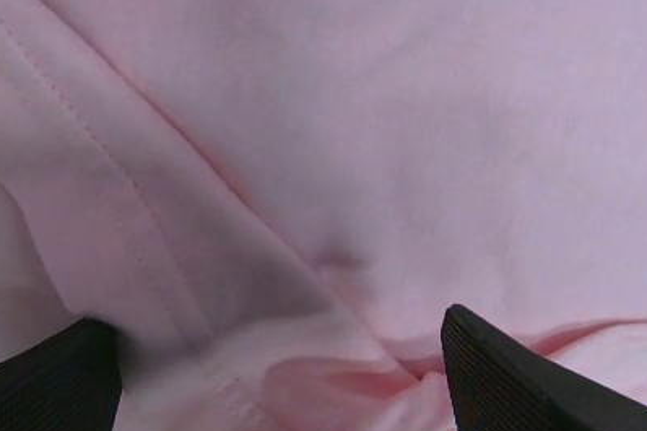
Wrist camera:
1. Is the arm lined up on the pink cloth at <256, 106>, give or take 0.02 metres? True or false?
False
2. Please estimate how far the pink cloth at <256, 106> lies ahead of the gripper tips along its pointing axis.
The gripper's remaining advance to be level with the pink cloth at <256, 106> is 3.1 centimetres.
